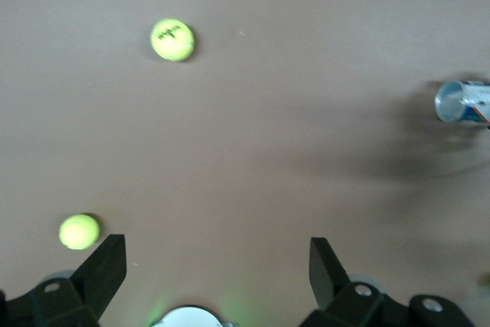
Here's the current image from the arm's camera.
Is the tennis ball at pixel (171, 36) beyond where the jaws end up after a 70 cm advance along their pointing direction?
Answer: No
Tell me whether the tennis ball at pixel (171, 36) is above or below the gripper axis in the wrist view, and how far. Measure in centimeters. Leave out the unit. Positive means up.
Answer: 19.6
The gripper must shift which way to line up with the tennis ball at pixel (171, 36), left or right?
Answer: left
